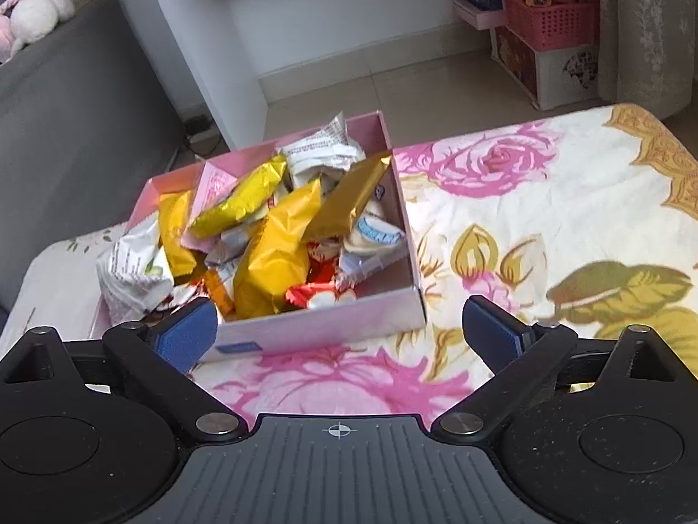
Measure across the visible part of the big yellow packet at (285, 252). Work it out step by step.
Actual size ≈ 4.1 cm
Endpoints: (251, 239), (309, 261)
Size in pixels = √((309 - 251)² + (261 - 239)²) = 62 px
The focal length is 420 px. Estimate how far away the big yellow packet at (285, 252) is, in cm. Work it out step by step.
Depth = focal length × actual size / size in pixels = 420 × 4.1 / 62 = 27.8 cm
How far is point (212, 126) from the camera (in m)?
1.18
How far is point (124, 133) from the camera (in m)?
0.86
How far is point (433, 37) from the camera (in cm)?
112.9
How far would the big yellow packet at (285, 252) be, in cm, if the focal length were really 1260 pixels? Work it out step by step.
Depth = focal length × actual size / size in pixels = 1260 × 4.1 / 62 = 83.3 cm
